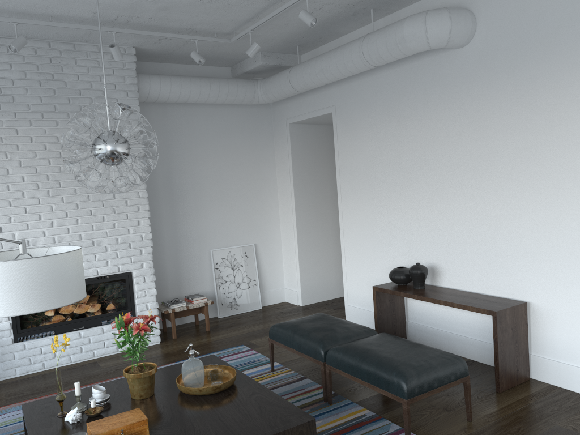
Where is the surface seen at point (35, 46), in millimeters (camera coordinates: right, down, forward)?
(-2446, -1644, 4837)

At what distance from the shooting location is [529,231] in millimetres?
3862

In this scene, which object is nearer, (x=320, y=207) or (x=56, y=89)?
(x=56, y=89)

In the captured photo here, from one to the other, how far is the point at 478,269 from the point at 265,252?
327cm

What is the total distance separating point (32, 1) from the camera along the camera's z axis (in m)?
3.94

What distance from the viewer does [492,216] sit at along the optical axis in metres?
4.13

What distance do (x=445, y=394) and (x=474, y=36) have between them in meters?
2.85

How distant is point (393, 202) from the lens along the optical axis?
509cm

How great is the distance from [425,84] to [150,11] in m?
2.52

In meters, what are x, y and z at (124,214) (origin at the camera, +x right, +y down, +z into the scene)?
(-1.75, -0.03, 5.31)

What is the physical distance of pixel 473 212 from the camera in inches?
169

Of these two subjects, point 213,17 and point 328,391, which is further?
point 213,17

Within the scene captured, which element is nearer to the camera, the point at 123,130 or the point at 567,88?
the point at 123,130

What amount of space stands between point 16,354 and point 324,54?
4225 millimetres

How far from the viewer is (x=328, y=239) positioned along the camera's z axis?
6984 millimetres

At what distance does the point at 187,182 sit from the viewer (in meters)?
6.30

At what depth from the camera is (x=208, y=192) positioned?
21.1 feet

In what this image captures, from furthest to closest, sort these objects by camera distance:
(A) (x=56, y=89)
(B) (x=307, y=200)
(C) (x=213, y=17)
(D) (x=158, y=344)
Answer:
(B) (x=307, y=200), (D) (x=158, y=344), (A) (x=56, y=89), (C) (x=213, y=17)

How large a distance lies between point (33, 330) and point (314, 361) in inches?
113

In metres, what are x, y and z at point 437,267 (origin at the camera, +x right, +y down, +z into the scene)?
(1.37, 0.47, 4.68)

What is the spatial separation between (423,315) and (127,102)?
374cm

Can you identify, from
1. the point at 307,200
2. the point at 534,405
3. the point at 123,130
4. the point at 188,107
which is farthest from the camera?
the point at 307,200

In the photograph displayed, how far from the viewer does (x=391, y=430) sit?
129 inches
